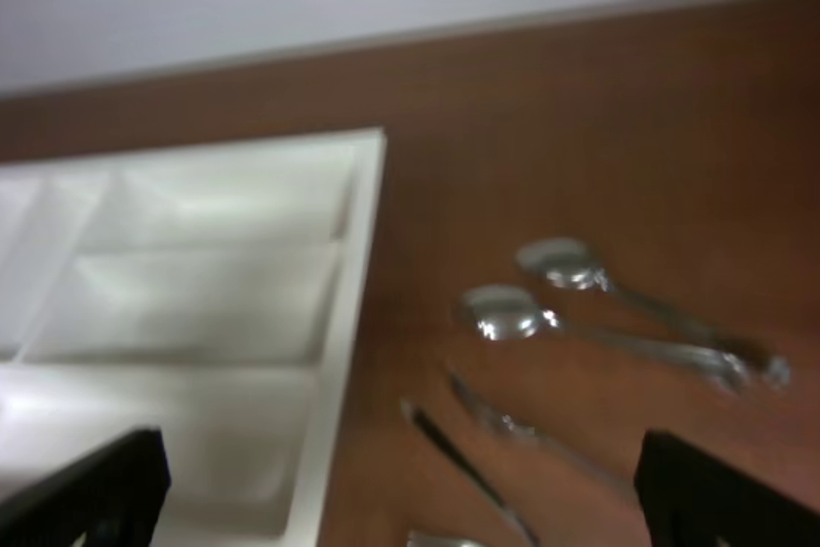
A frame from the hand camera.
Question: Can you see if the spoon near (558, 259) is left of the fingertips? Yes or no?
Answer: No

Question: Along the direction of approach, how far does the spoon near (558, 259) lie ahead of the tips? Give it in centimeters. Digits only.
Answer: 27.8

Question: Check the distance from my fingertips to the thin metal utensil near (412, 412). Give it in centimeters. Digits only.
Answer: 24.9

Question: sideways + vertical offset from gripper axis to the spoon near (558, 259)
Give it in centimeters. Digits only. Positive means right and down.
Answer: 12.2, 7.7

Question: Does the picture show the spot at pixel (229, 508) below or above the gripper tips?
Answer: Below

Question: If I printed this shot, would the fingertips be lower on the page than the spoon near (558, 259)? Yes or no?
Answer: Yes

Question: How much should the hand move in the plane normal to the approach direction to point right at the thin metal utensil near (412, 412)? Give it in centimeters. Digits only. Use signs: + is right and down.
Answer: 0.9, 15.6

